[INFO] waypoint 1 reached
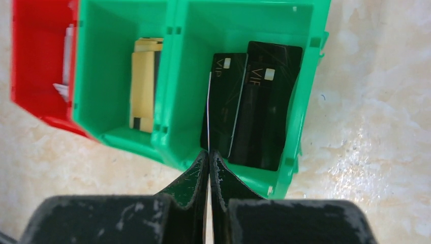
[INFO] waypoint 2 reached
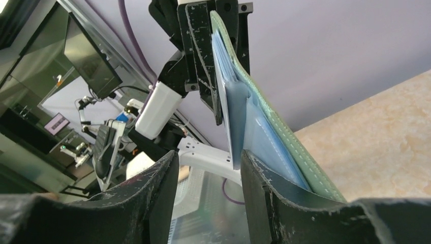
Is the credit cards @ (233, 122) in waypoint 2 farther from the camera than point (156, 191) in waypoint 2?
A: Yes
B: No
A
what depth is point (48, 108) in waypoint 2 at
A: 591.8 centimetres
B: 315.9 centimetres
B
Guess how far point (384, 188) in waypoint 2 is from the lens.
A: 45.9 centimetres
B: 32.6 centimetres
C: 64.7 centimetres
A
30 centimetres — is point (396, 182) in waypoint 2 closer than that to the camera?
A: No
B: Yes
A
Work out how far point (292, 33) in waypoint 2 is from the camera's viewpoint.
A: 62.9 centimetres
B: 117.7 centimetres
A
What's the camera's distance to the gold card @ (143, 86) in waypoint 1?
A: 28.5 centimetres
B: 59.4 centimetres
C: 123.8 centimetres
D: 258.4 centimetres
A
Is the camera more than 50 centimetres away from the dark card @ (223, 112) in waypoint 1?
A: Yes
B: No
B
